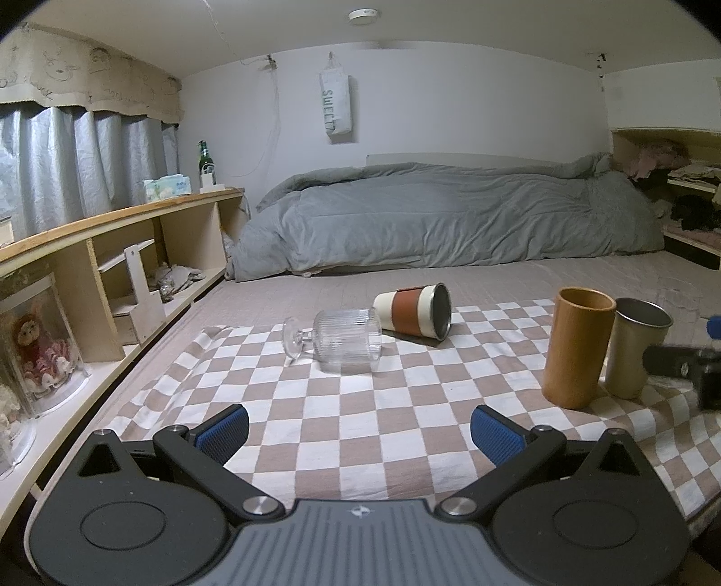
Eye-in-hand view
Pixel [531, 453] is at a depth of 7.9 centimeters.
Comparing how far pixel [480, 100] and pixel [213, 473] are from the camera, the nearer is pixel [213, 473].
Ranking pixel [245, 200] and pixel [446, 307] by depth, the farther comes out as pixel [245, 200].
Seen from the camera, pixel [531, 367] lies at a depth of 39.3 centimeters.
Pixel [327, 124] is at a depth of 119.6 centimeters.
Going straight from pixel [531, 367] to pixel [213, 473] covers 41.2 centimeters.
